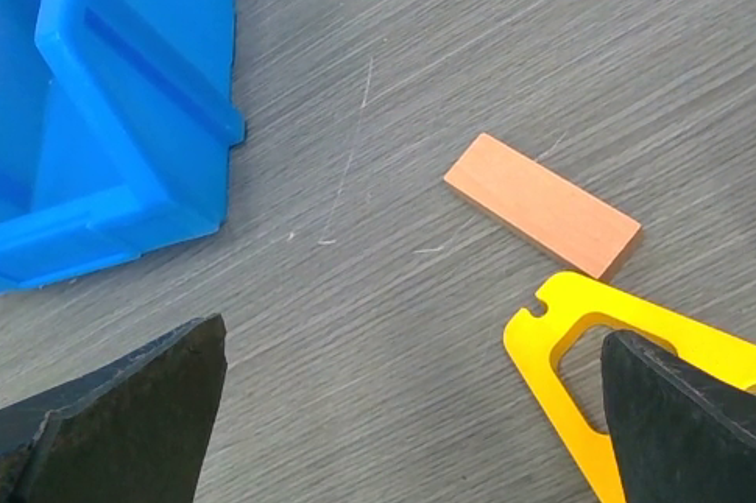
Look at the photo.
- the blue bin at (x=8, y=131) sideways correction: 223 millimetres left
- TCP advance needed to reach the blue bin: 204 millimetres
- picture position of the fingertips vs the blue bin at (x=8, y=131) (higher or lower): lower
